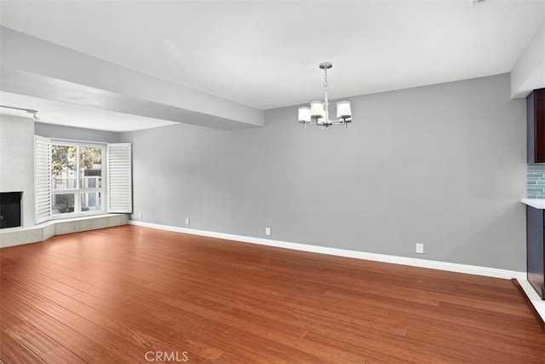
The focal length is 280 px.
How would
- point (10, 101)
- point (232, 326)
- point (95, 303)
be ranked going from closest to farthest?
point (232, 326) → point (95, 303) → point (10, 101)

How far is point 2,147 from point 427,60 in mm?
7413

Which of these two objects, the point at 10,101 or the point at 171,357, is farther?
the point at 10,101

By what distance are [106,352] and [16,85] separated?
278 centimetres

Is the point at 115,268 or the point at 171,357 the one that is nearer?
the point at 171,357

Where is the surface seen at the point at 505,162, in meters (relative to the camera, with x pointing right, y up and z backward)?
(2.93, 0.25, -3.55)

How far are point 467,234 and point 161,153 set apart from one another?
6695 millimetres

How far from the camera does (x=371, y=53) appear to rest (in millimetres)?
2965

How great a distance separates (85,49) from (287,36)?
2037 mm

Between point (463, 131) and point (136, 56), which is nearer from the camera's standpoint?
point (136, 56)

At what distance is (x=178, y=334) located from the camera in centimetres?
239

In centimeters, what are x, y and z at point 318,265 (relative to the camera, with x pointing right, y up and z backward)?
(68, -125, -422)

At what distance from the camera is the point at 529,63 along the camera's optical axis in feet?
9.02

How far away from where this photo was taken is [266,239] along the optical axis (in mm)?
5566

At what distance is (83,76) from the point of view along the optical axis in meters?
2.95

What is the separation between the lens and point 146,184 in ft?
25.0

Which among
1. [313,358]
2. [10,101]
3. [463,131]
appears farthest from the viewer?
[10,101]

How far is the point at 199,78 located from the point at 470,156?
12.3ft

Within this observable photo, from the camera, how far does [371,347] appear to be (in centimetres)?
220

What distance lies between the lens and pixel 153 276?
3793 mm

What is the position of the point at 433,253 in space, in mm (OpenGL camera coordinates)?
(2266, -1010, -3975)

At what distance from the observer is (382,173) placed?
4.34 metres

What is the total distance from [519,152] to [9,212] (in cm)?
882
